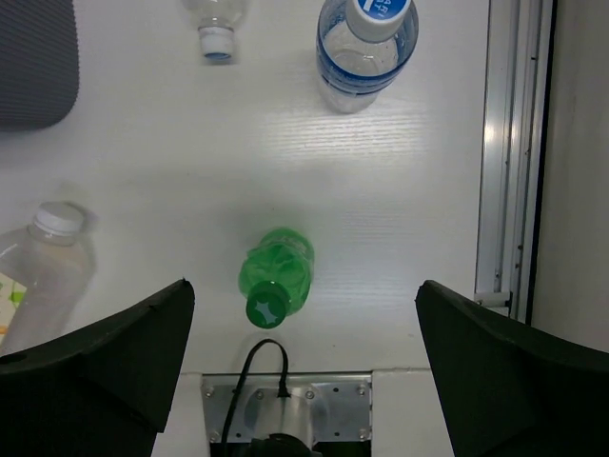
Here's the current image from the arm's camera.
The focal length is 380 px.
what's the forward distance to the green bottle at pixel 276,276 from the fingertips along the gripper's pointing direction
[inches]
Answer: I'd say 3.2 inches.
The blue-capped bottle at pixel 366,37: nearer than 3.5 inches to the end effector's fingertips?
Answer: no
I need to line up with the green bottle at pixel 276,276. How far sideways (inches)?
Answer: Roughly 0.9 inches to the left for the green bottle at pixel 276,276.
